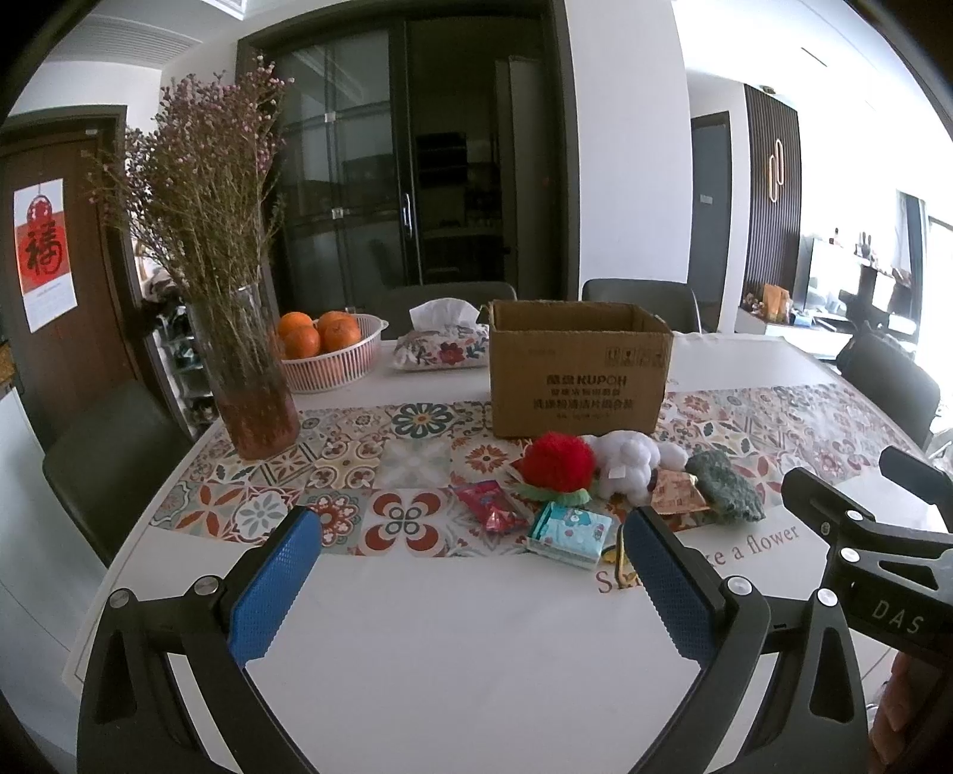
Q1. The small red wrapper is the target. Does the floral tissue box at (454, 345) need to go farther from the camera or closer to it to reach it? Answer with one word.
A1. closer

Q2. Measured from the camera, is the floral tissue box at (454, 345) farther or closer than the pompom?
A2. farther

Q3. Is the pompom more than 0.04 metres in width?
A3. yes

